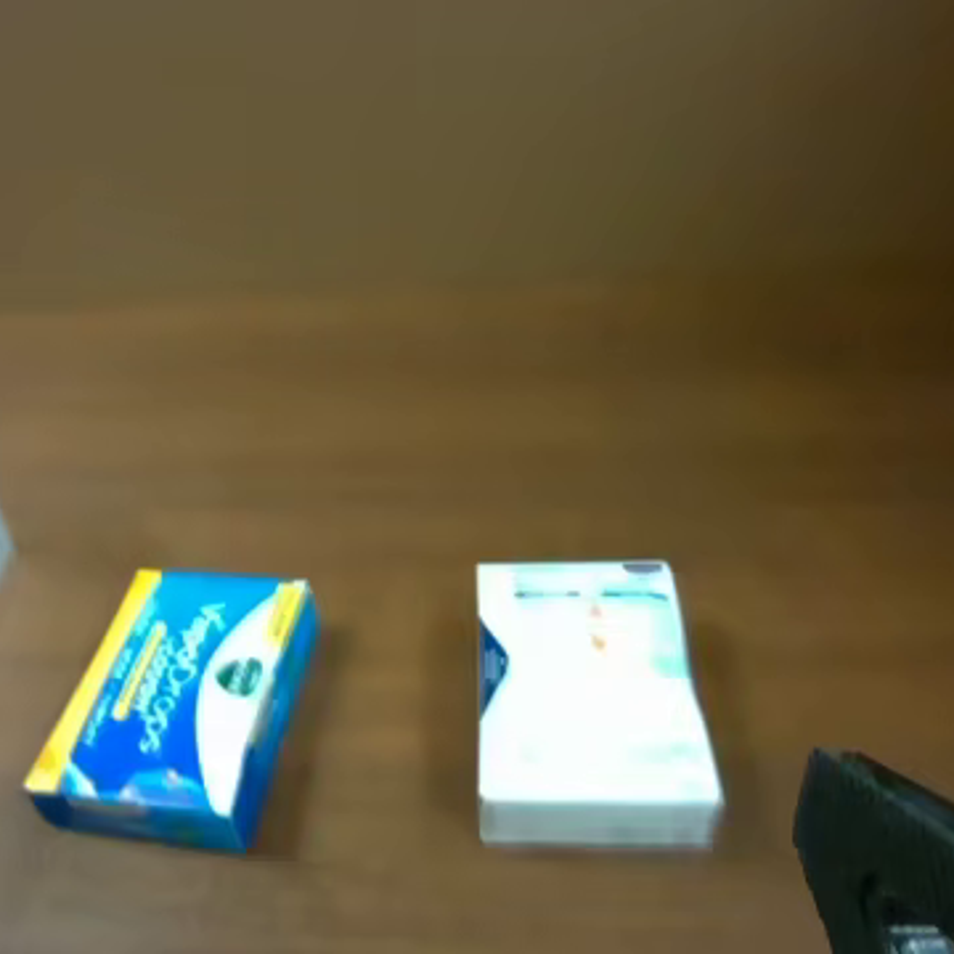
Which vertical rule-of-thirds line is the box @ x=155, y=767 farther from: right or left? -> right
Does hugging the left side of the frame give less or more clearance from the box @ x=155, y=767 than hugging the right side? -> less
